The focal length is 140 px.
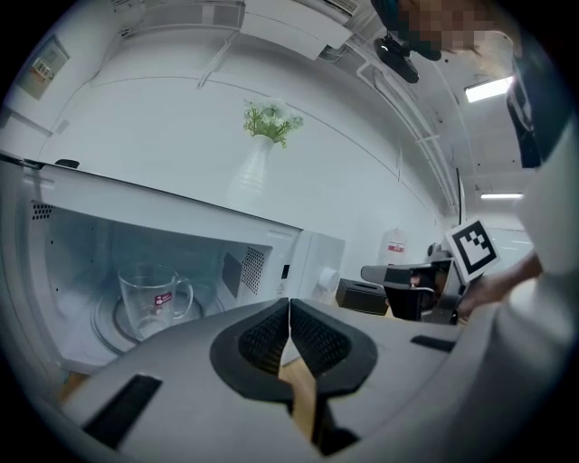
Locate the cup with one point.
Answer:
(148, 303)

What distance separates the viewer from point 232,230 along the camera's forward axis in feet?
0.454

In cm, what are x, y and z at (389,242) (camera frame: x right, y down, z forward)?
(124.4, 13.8, 146.3)

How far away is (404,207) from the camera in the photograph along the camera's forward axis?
1.822 m

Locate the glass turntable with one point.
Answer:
[108,327]

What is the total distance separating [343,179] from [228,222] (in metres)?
1.391

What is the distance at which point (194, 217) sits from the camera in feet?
0.364

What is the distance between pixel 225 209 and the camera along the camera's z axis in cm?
13.0

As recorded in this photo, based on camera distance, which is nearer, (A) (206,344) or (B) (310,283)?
(A) (206,344)

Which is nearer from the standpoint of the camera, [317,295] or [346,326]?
[346,326]

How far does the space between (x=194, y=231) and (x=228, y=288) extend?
204 mm

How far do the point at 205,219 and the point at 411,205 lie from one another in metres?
2.927

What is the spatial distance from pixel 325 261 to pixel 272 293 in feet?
0.307

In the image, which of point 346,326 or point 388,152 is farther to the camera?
point 388,152

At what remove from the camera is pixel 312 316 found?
0.259 ft

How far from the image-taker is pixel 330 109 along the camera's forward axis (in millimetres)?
1193

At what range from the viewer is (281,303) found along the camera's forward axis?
97 millimetres

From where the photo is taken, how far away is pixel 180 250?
0.998ft

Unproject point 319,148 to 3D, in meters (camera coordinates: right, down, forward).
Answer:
(0.293, -0.783, 1.155)
